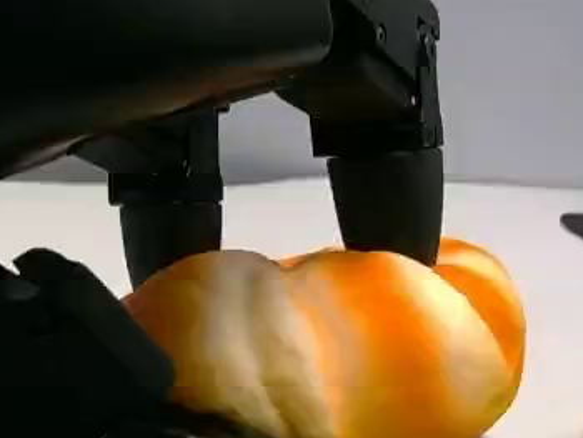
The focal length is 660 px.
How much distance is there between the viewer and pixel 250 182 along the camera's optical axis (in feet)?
1.516

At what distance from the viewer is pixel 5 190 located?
15.89 inches

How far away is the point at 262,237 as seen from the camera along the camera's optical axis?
389 mm

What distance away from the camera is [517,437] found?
10.42 inches

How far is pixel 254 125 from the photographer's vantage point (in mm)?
444

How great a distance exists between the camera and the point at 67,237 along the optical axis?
365 mm

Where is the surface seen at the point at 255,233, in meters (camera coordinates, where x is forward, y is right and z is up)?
(0.392, -0.021, -0.009)

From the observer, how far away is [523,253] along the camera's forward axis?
40.5cm

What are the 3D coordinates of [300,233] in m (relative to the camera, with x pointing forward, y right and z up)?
(0.397, 0.006, -0.009)

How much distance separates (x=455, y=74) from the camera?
0.441 m

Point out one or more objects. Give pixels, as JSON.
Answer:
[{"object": "bread", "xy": [342, 352]}]
